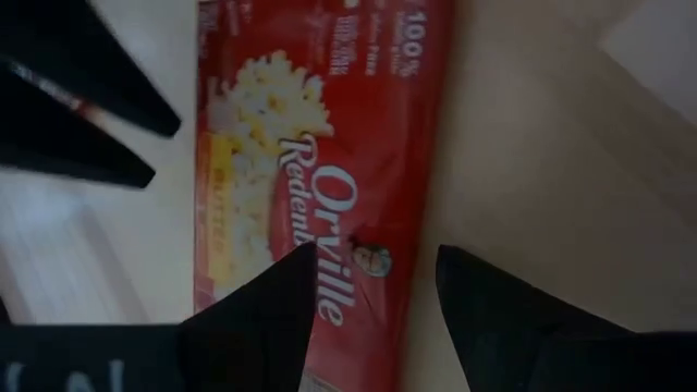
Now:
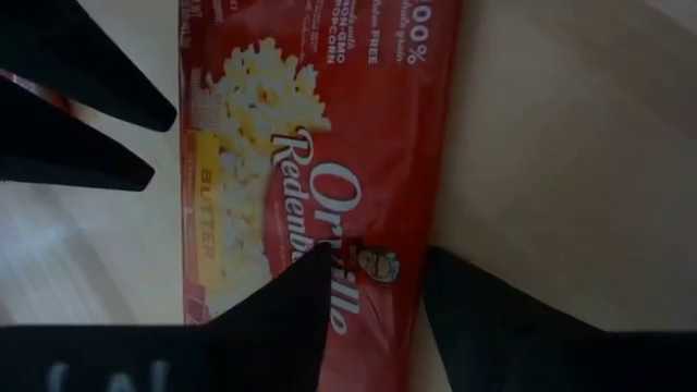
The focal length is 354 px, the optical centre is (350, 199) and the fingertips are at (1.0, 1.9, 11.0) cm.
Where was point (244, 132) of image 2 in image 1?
[254, 135]
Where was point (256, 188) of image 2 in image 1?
[264, 188]
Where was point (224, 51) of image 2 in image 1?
[239, 62]
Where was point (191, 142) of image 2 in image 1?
[206, 144]
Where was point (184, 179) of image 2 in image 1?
[198, 178]
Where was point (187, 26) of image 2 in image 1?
[205, 38]
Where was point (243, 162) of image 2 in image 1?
[252, 163]
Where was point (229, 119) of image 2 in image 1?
[241, 123]
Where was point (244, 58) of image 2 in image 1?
[256, 68]
